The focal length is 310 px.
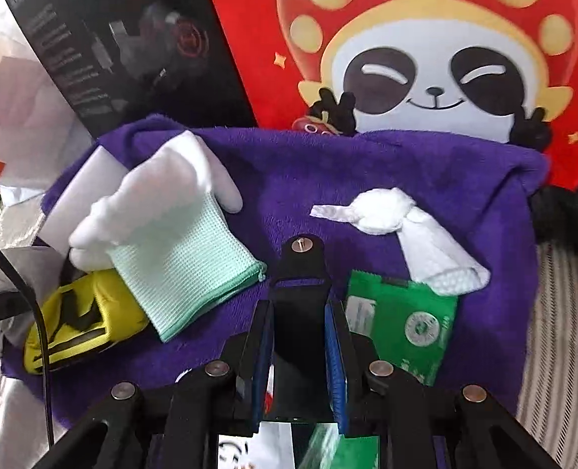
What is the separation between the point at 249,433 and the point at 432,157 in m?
0.143

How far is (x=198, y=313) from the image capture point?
0.527 ft

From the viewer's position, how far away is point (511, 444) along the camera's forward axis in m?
0.044

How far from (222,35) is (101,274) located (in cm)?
15.3

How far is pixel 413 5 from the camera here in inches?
3.82

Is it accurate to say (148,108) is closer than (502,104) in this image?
No

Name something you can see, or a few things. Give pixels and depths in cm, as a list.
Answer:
- green packet [413, 332]: 13.1 cm
- white glove [163, 187]: 16.2 cm

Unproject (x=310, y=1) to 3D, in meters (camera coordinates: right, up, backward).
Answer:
(0.009, 0.109, -0.114)

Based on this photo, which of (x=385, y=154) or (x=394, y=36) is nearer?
(x=394, y=36)

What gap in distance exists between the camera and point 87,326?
0.466ft

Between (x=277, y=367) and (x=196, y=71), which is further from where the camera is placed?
(x=196, y=71)

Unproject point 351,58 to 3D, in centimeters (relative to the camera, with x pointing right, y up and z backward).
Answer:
(3.0, 8.7, -13.2)

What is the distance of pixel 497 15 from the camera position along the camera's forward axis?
8.2 cm

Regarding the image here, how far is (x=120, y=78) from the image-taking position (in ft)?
0.642

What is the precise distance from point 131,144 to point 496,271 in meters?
0.267

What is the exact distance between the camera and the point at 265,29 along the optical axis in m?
0.136

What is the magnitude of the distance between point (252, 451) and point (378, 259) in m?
0.115

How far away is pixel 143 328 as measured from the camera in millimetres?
152
